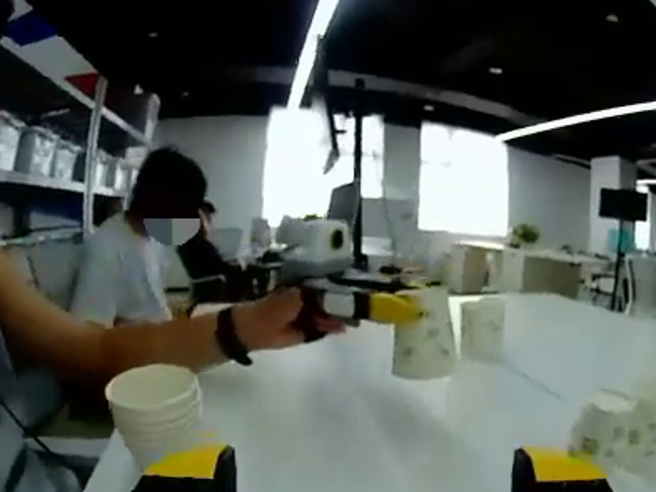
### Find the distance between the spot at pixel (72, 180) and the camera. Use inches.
72.4 in.

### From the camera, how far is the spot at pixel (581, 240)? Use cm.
Looks like 545.1 cm.

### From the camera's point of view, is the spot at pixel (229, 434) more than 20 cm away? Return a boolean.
True

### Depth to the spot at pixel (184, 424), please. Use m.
0.200 m, roughly.

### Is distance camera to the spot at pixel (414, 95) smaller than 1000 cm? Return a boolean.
True

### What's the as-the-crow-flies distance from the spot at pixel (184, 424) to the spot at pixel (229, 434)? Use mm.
The distance is about 149 mm.

